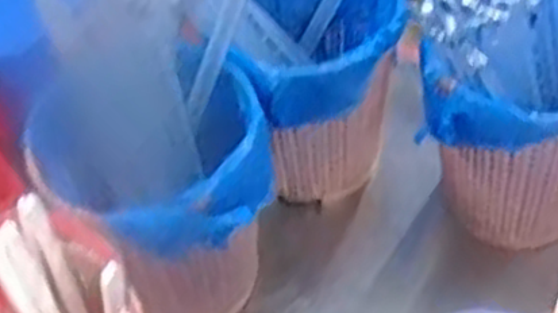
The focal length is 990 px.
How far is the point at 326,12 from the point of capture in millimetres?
730

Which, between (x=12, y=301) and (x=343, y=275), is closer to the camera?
(x=12, y=301)

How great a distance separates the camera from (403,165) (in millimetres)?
762

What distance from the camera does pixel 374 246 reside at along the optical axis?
762 mm

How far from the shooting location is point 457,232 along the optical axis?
0.75 m

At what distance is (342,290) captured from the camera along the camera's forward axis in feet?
2.48

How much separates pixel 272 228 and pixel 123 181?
0.14m

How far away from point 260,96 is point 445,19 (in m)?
0.14

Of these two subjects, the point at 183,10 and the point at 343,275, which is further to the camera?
the point at 343,275

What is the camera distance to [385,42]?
62.8cm

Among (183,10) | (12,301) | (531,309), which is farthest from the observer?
(531,309)

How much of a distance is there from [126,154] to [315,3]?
7.80 inches

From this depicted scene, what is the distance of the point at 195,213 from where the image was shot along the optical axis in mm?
563

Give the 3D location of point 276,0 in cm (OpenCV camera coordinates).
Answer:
(-0.2, -11.8, 73.8)

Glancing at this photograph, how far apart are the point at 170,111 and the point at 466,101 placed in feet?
0.61

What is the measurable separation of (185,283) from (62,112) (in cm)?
14.7

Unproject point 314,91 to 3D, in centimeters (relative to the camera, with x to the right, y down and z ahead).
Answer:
(2.3, -4.2, 63.5)

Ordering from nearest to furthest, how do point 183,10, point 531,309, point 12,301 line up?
point 12,301, point 183,10, point 531,309

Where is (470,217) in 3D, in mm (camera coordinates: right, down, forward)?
(142, 45, 728)

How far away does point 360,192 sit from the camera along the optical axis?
2.561 ft

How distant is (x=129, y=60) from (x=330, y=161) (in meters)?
0.18

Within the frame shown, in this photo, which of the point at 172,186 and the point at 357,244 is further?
the point at 357,244

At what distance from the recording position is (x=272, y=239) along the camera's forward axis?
2.498 ft
